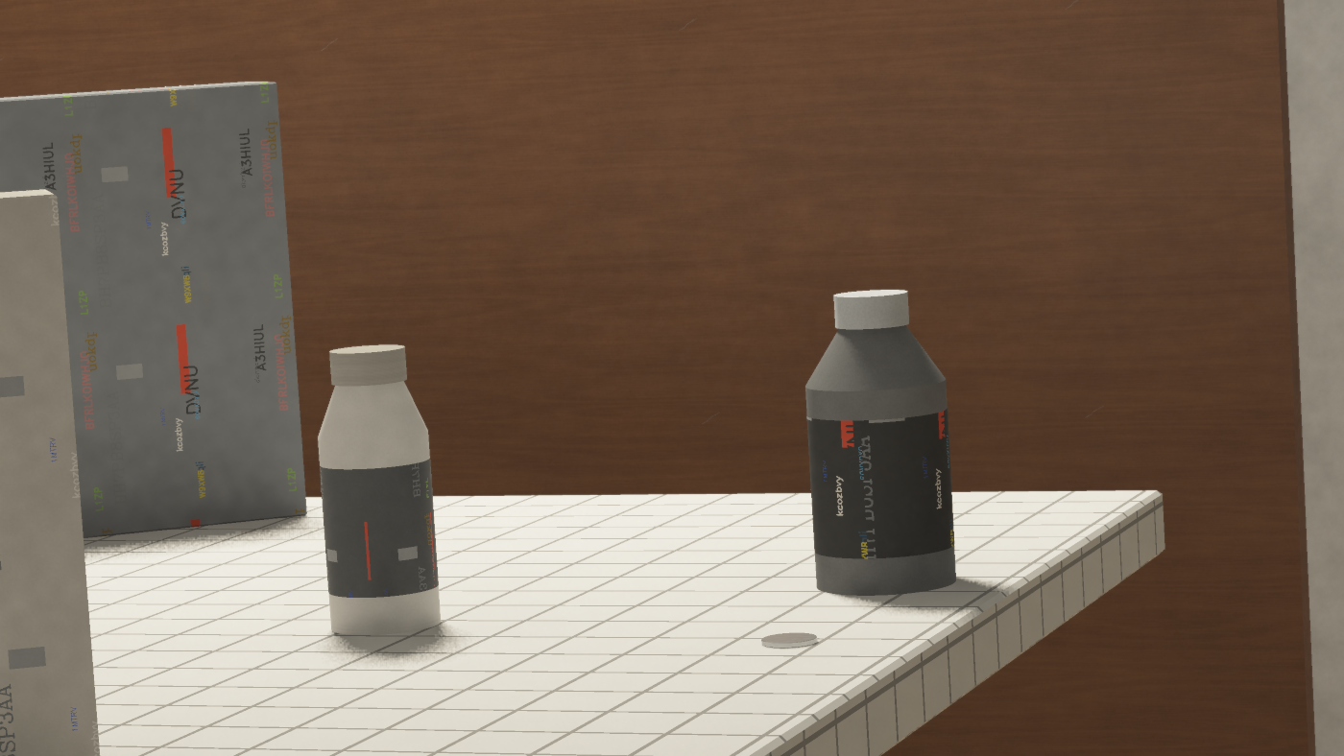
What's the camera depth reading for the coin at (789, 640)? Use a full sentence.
From the lens, the coin at (789, 640) is about 1.38 m away.

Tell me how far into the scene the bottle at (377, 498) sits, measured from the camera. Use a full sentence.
Looking through the camera, the bottle at (377, 498) is about 1.45 m away.

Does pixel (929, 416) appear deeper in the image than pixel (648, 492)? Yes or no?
No.

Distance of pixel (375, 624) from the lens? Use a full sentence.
The scene depth at pixel (375, 624) is 1.45 m.

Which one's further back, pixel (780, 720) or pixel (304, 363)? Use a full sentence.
Of pixel (780, 720) and pixel (304, 363), the one sitting further away is pixel (304, 363).

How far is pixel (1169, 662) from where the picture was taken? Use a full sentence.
From the viewpoint of this photo, pixel (1169, 662) is 2.01 m away.

